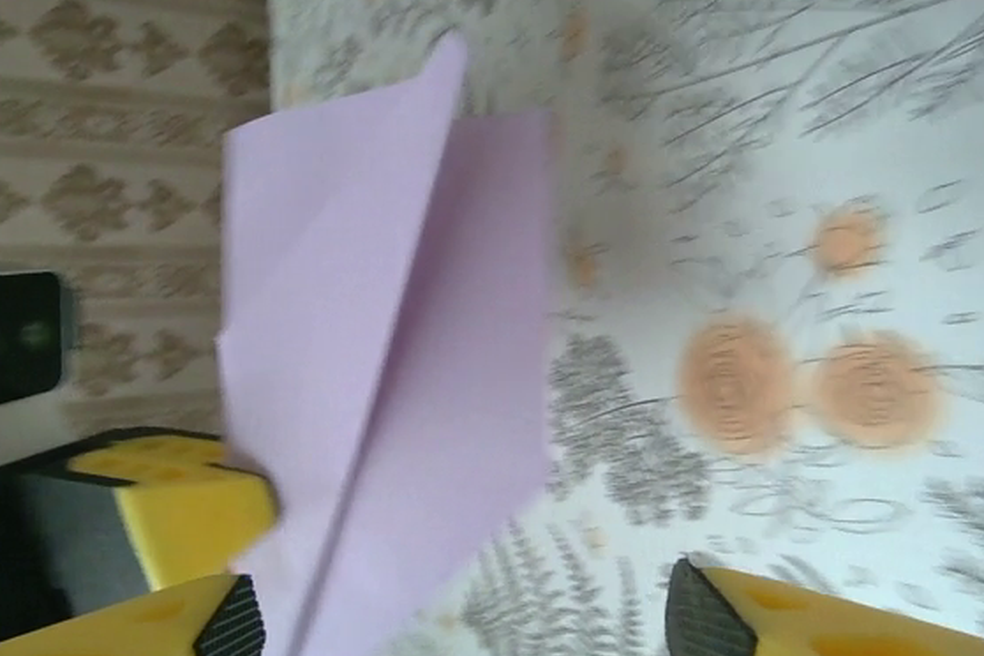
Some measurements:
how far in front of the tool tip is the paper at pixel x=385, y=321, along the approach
approximately 8.9 cm
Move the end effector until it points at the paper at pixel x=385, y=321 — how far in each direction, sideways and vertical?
1.9 cm to the left, then 0.3 cm up
